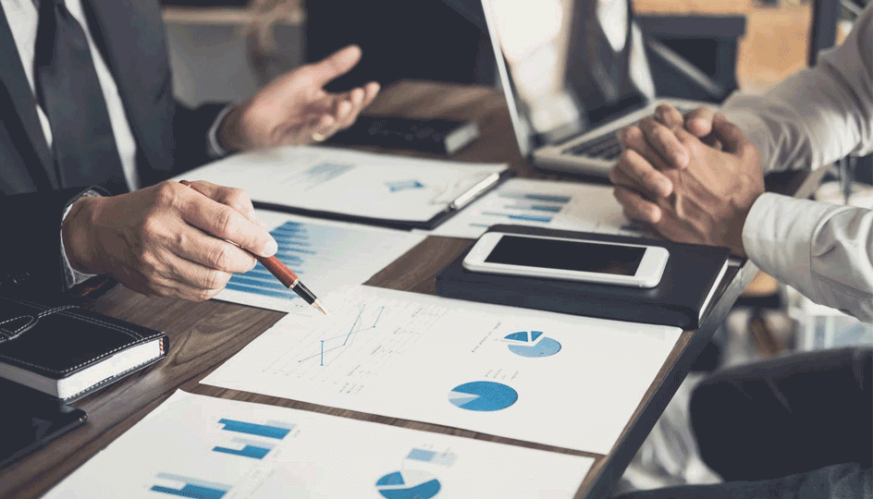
For this image, determine the depth of the spot at (526, 129). In centimetres, please.
113.9
Tell which is farther away: the clipboard or the white paper document at pixel (461, 364).
clipboard
what is distance of the ballpoint pen to the camera
In centimetres, please.
81.9
Report the depth value at the smartphone. In centimetres, please.
85.3
How much farther from the viewer is the spot at (277, 109) than the spot at (568, 312), in centimetres?
38.9
